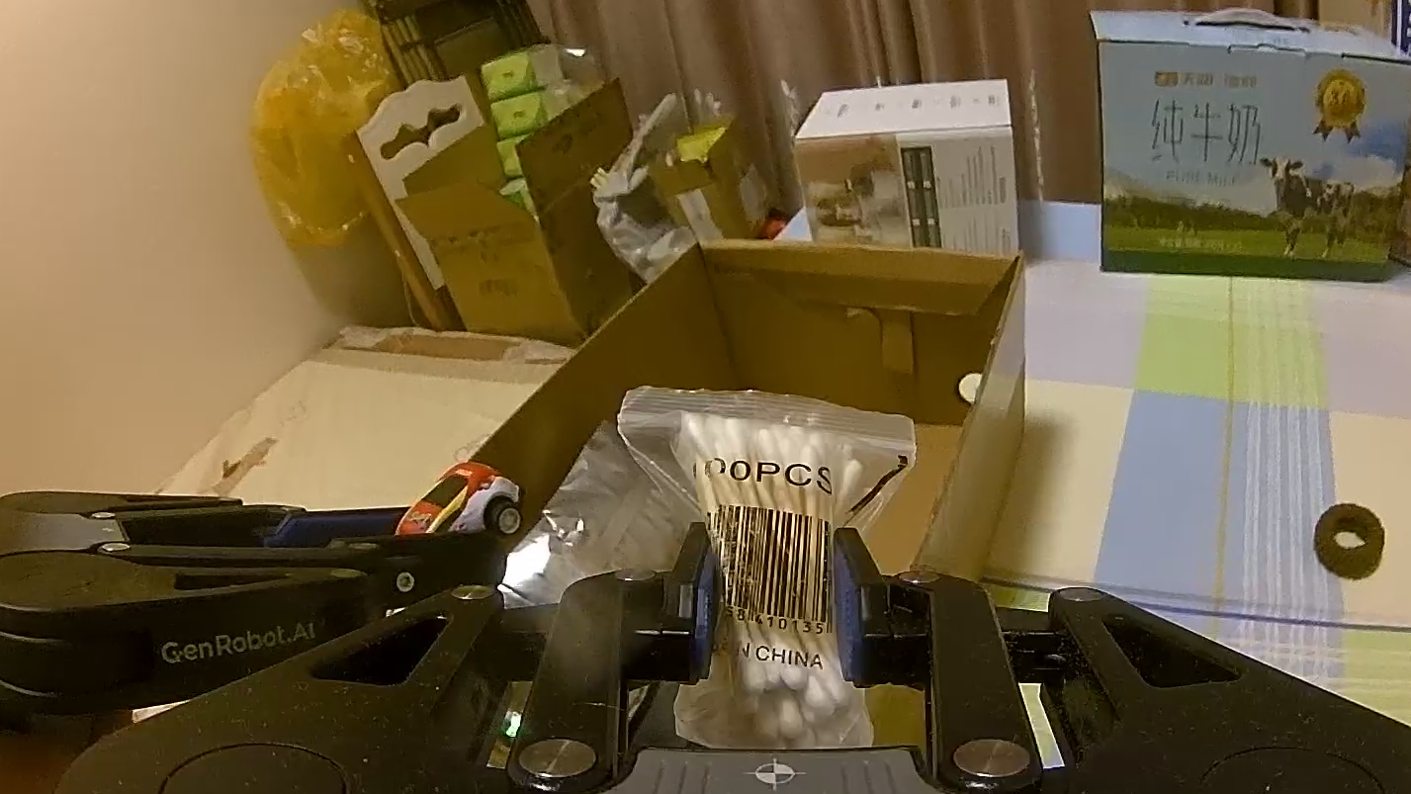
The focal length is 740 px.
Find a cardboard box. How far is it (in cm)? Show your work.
Location: (893, 163)
Endpoints: (800, 178), (1015, 166)
Span in the image = √((1015 − 800)² + (178 − 166)²) = 215 px
Actual span ≈ 17.8 cm
Depth = focal length × actual span ÷ span in the image = 740 × 17.8 ÷ 215 = 61.3 cm
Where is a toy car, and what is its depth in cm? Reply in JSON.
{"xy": [470, 497], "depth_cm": 19.7}
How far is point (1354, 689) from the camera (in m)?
0.252
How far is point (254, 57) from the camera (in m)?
1.206
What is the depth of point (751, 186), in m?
1.252
